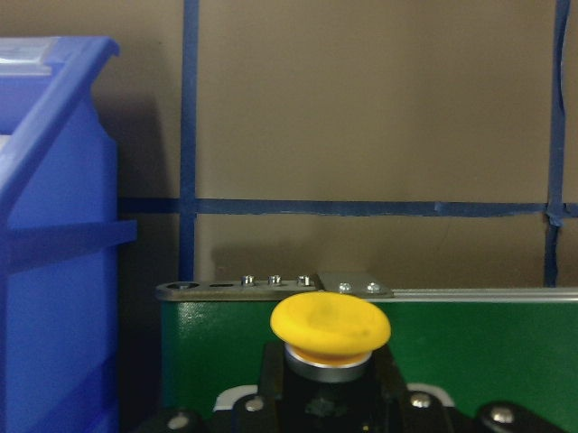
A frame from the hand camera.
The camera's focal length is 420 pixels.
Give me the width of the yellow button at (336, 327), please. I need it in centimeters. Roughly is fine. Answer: 4cm
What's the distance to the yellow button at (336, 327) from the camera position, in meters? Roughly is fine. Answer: 0.14m
